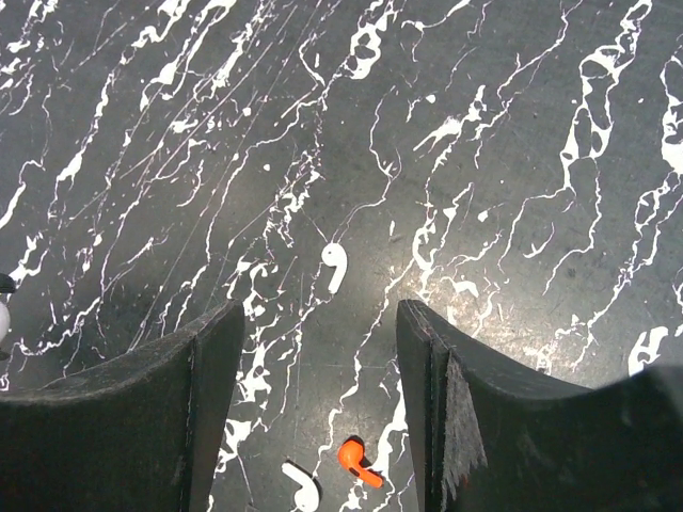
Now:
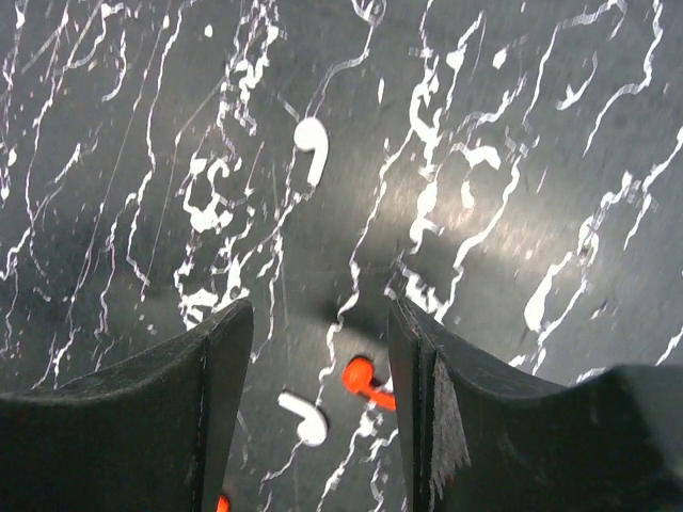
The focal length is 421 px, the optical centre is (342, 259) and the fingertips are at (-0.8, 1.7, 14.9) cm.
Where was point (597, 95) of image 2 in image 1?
[554, 252]
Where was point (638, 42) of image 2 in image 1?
[585, 217]
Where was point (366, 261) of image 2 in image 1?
[367, 359]
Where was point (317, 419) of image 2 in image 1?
[312, 489]
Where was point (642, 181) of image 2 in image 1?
[587, 322]
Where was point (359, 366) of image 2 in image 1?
[352, 446]
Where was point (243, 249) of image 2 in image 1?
[270, 337]
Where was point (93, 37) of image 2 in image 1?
[179, 160]
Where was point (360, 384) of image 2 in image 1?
[351, 462]
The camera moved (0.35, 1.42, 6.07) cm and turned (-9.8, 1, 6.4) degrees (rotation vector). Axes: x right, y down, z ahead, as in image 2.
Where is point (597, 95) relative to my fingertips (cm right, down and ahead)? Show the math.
In image 1: (554, 252)
Lens distortion: small
With the camera's turn undone = (554, 252) rotated by (9.8, -1, -6.4) degrees = (543, 156)
Parallax in y = 156 - 95 = 61 px
Pixels from centre = 156 - 259 = -103 px
Depth = (focal length * move down - pixels from centre * move ahead) / parallax = (421 * 1.42 - (-103) * 6.07) / 61 = (597.82 - (-625.21)) / 61 = 1223.03 / 61 = 20.0 cm
Right of the camera: about 12.3 cm
Down from the camera: about -7.9 cm
From the fingertips = (right, down, depth) - fingertips = (12.3, -7.9, 20.0) - (-0.8, 1.7, 14.9) = (13.1, -9.6, 5.1) cm
Between the fingers? no
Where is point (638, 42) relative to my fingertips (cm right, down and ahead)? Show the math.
In image 1: (585, 217)
Lens distortion: small
With the camera's turn undone = (585, 217) rotated by (9.8, -1, -6.4) degrees = (574, 116)
Parallax in y = 116 - 42 = 74 px
Pixels from centre = 116 - 259 = -143 px
Depth = (focal length * move down - pixels from centre * move ahead) / parallax = (421 * 1.42 - (-143) * 6.07) / 74 = (597.82 - (-868.01)) / 74 = 1465.83 / 74 = 19.8 cm
Right of the camera: about 14.1 cm
Down from the camera: about -10.3 cm
From the fingertips = (right, down, depth) - fingertips = (14.1, -10.3, 19.8) - (-0.8, 1.7, 14.9) = (14.9, -12.0, 4.9) cm
Between the fingers? no
